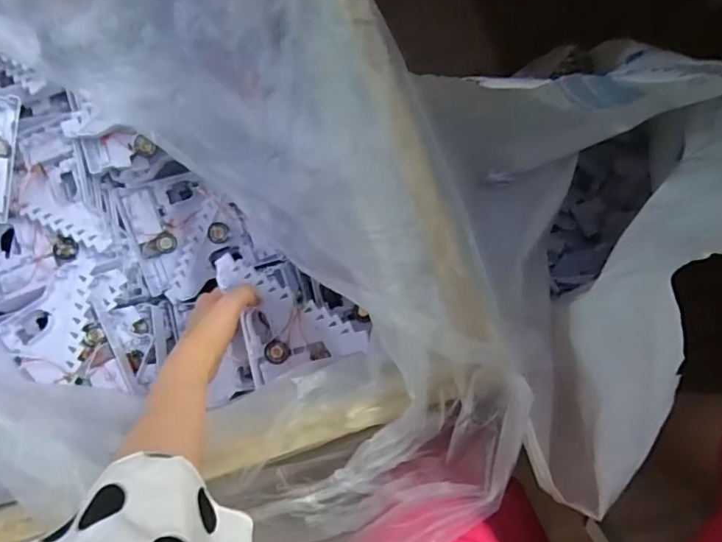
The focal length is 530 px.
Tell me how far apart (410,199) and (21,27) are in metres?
0.471

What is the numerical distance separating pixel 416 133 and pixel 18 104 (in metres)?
0.456

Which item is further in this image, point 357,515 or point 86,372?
point 86,372

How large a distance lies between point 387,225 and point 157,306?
0.341m

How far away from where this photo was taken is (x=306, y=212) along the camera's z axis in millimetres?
472

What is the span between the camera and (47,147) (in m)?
0.601

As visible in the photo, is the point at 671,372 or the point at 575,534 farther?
the point at 575,534

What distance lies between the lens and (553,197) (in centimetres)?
60.1

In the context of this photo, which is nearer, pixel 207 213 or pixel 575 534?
pixel 207 213

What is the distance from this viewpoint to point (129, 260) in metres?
0.620

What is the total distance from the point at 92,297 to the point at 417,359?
1.192ft

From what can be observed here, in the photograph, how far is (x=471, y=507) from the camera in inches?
13.78

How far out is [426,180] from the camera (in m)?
0.430

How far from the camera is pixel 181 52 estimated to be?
1.661ft

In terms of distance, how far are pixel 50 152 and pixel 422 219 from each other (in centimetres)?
44.6

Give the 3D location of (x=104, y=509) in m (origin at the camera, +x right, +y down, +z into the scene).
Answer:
(-0.154, 0.144, 0.320)

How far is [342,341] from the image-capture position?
55.6cm

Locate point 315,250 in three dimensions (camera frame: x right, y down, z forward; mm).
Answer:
(-40, -18, 469)

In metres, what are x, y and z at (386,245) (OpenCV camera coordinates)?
(0.021, -0.021, 0.438)

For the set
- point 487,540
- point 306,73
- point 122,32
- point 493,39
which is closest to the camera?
point 487,540

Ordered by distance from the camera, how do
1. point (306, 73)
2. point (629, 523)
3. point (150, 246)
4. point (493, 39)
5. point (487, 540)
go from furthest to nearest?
point (493, 39), point (629, 523), point (150, 246), point (306, 73), point (487, 540)

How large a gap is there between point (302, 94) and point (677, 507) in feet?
2.438

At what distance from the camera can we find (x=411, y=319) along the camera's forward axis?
0.420m
